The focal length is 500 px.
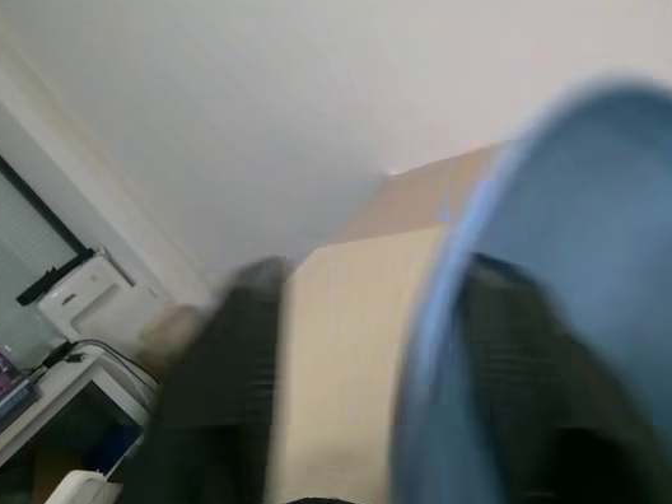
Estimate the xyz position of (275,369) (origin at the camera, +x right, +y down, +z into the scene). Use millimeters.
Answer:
(-8, 16, 67)

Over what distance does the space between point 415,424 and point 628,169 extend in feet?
0.32

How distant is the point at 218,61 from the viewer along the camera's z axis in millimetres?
875

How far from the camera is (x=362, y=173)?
87.8 cm

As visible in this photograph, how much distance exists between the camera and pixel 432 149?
775 mm

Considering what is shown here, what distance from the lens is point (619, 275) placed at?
129 millimetres

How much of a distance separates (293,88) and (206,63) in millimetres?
187

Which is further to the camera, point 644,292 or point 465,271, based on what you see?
point 644,292

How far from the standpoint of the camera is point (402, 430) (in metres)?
0.08

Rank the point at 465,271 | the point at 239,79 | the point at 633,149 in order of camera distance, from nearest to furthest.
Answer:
the point at 465,271, the point at 633,149, the point at 239,79

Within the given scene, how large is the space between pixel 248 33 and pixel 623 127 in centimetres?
77.8

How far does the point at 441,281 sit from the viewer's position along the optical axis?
0.274 ft

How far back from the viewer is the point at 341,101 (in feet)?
2.62

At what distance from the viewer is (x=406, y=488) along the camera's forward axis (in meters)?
0.07

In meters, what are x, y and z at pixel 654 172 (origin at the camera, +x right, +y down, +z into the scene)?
(0.085, -0.021, 0.135)

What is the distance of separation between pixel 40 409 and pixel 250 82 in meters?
1.02

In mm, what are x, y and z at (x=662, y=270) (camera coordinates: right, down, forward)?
(87, 5, 135)

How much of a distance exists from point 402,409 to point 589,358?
28 millimetres

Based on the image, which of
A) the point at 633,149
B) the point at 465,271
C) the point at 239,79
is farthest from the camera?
the point at 239,79

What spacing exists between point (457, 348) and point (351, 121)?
768 millimetres

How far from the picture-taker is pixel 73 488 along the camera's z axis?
0.19 metres

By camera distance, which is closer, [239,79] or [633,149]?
[633,149]
